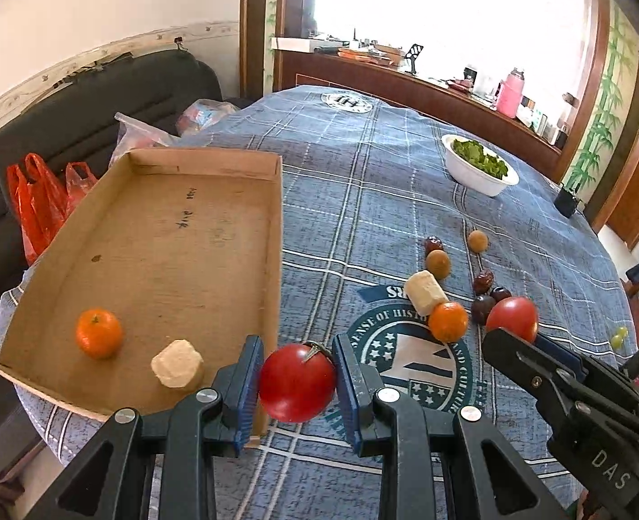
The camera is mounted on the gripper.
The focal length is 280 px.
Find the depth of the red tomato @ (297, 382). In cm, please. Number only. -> 9.5
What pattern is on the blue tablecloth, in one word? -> Plaid
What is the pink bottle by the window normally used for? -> It is normally used for holding drinks.
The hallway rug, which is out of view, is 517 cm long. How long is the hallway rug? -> The hallway rug is 517 cm long.
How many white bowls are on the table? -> There is one white bowl on the table.
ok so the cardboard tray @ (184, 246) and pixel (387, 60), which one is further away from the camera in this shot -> pixel (387, 60)
